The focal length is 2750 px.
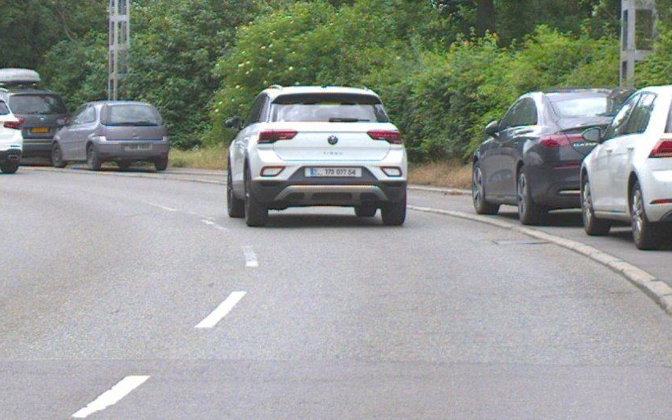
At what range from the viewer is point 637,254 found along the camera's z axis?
24032 mm

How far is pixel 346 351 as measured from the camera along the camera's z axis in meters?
15.9

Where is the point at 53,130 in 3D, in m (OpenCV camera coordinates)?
(-5.64, -1.59, 54.74)

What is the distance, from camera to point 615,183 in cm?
2662

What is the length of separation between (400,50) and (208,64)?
17.8 ft

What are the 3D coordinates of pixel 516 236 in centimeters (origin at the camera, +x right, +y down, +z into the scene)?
(186, 26, 2834)

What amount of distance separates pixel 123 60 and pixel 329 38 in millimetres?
6554

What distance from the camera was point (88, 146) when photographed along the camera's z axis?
57731mm

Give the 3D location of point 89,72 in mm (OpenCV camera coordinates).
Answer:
(-5657, -3137, 62998)

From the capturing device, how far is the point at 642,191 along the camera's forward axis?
2508 cm

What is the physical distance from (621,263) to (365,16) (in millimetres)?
34565

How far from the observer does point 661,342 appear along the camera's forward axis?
16502 mm

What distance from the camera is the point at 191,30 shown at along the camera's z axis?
5993 cm

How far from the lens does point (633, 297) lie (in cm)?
1987

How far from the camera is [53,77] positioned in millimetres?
61425
